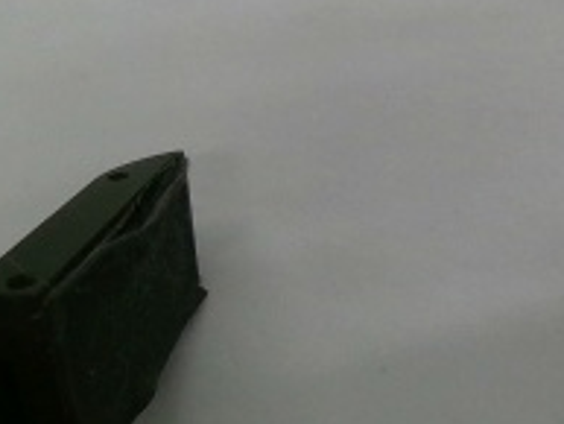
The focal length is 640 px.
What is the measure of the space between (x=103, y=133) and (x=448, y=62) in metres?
0.059

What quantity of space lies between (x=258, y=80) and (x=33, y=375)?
0.065 meters

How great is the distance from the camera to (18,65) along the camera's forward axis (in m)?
0.120

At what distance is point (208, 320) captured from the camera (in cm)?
9.5

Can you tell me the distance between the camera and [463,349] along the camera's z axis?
8.7 centimetres

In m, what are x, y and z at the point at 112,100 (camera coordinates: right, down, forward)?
(-0.028, -0.019, 0.113)

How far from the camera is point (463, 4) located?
0.370 ft

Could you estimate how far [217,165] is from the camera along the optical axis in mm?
105

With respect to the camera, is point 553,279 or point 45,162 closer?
point 553,279

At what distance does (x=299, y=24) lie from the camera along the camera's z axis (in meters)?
0.122

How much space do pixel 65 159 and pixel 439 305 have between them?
0.065 meters

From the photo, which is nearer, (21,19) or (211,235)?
(211,235)

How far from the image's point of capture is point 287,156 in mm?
103

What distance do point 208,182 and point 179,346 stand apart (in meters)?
0.026

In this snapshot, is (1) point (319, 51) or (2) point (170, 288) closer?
(2) point (170, 288)

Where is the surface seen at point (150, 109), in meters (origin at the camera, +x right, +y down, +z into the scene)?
(-0.021, -0.017, 0.112)

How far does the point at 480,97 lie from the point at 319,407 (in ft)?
0.181

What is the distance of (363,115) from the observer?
0.340 ft

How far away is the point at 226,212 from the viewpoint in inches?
4.00

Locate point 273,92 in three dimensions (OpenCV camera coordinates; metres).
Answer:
(-0.001, -0.020, 0.109)
